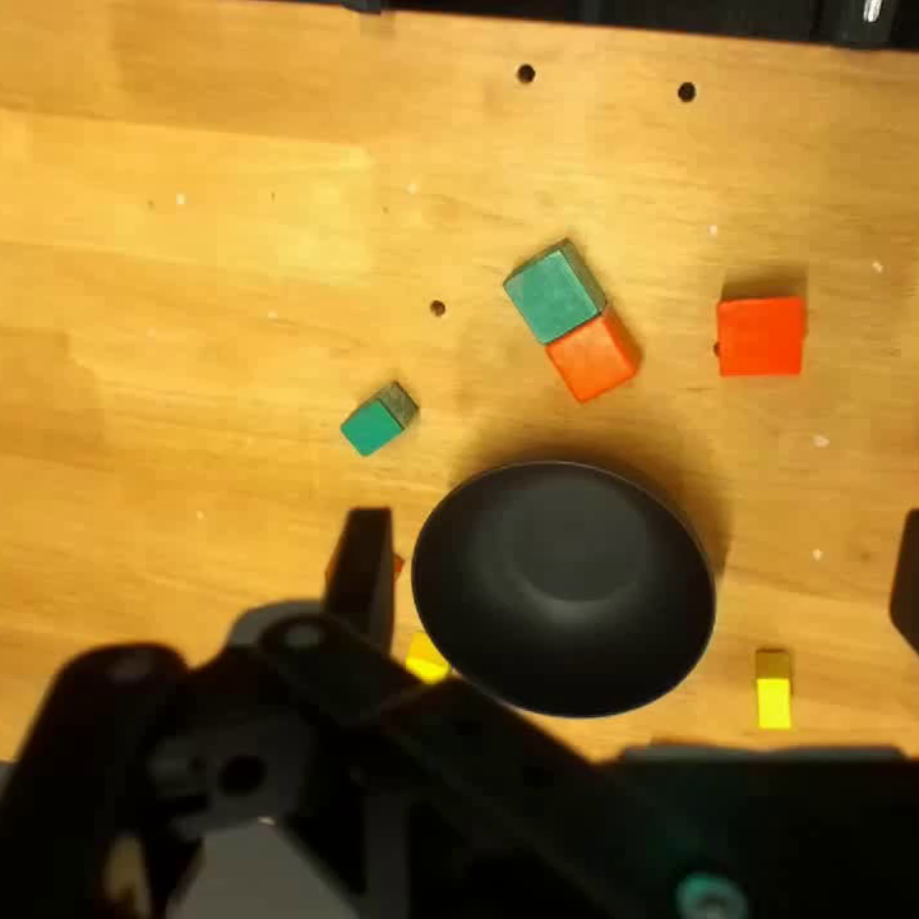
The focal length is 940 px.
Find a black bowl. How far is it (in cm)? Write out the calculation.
Location: (576, 543)
Edges: (426, 521), (700, 658)
Apparent size = sqrt((700 - 426)^2 + (658 - 521)^2) = 306 px
Physical size: about 17.6 cm
Distance from the camera = focal length * physical size / apparent size = 940 * 17.6 / 306 = 54.1 cm
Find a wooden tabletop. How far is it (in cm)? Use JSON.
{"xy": [49, 490], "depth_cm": 66.5}
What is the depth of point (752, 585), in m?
0.568
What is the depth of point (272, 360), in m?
0.578
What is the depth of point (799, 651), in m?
0.580
